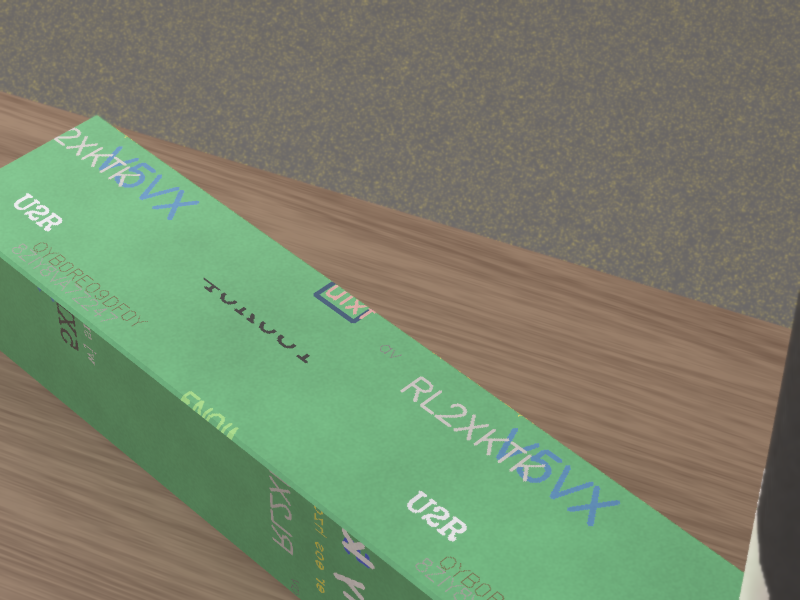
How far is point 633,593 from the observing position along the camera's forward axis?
0.408m

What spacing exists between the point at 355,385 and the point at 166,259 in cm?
5.8

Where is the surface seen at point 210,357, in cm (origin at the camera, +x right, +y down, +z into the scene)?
(-4.1, 1.2, 45.4)

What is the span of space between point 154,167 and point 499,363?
0.094 meters

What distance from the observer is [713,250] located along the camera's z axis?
5.759ft

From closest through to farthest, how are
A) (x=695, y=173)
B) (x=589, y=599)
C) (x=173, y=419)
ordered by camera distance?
1. (x=589, y=599)
2. (x=173, y=419)
3. (x=695, y=173)

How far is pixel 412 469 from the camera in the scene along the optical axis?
43.1cm

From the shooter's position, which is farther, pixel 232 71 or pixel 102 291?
pixel 232 71

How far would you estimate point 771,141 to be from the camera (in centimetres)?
186.1

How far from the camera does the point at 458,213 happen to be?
178.6cm

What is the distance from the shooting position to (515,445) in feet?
1.430

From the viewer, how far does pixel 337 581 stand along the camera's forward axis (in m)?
0.434

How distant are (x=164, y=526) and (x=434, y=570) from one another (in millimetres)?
80

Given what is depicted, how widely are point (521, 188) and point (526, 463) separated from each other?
138.7 centimetres

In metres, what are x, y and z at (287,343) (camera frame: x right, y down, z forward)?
(-0.024, 0.009, 0.457)

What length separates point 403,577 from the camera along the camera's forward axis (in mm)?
412

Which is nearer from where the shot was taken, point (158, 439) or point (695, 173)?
point (158, 439)

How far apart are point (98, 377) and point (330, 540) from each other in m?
0.076

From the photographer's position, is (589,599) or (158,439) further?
(158,439)

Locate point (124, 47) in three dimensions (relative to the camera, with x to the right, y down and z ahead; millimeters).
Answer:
(-255, -234, 1952)

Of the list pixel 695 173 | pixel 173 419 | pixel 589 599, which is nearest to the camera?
pixel 589 599

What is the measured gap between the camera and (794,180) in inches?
71.74

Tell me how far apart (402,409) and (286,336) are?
0.109 feet
